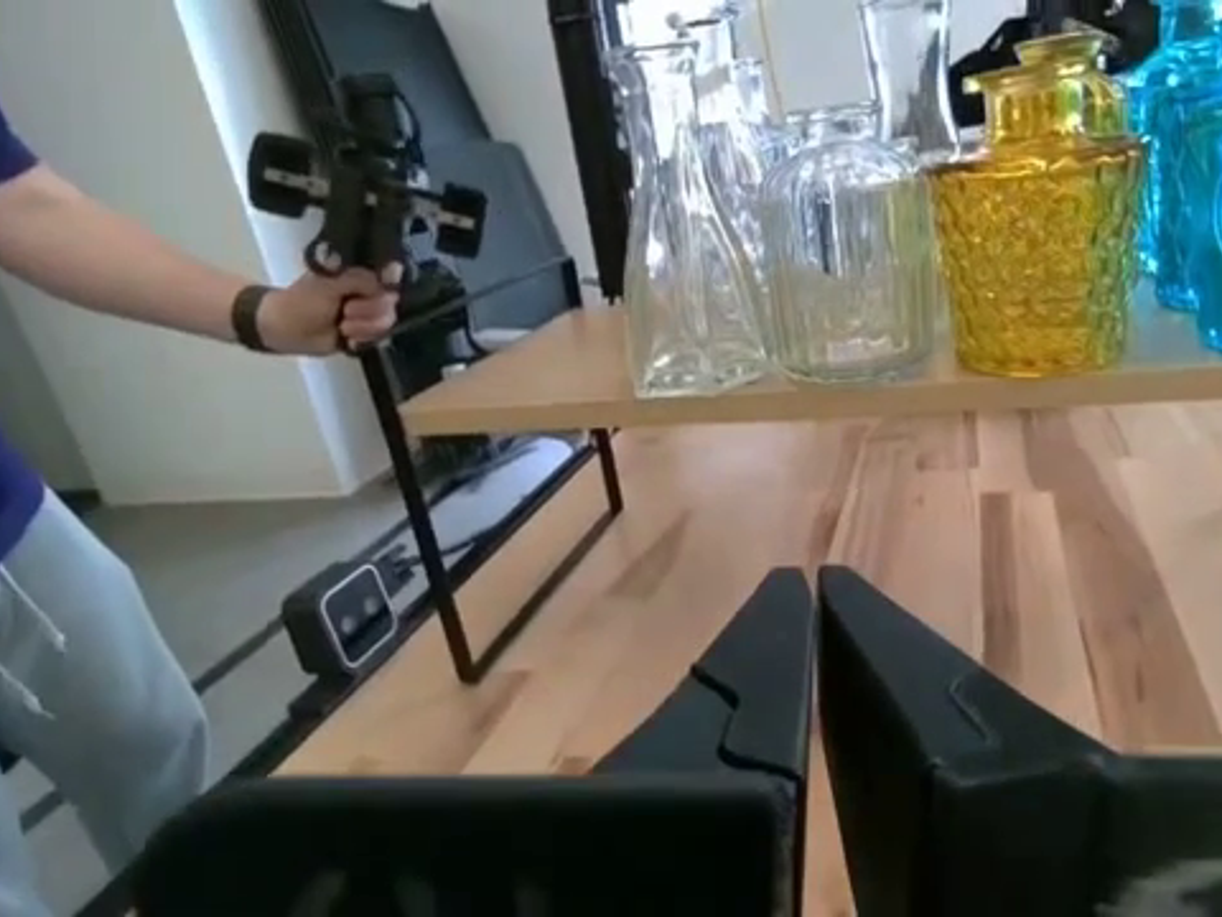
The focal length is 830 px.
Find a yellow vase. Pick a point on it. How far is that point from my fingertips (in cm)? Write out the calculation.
Where the fingertips would meet: pixel (811, 598), depth ≈ 10.9 cm
Yellow vase: pixel (1039, 199), depth ≈ 26.5 cm
Forward = object depth − fingertip depth = 26.5 − 10.9 = 15.6 cm
Right of the fingertips ≈ 8.9 cm
Down from the fingertips ≈ -10.1 cm
Distance = √(forward² + right² + down²) = √(15.6² + 8.9² + (-10.1)²) = 20.6 cm
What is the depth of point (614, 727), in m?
0.361
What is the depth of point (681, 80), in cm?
31.4
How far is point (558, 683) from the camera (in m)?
0.402
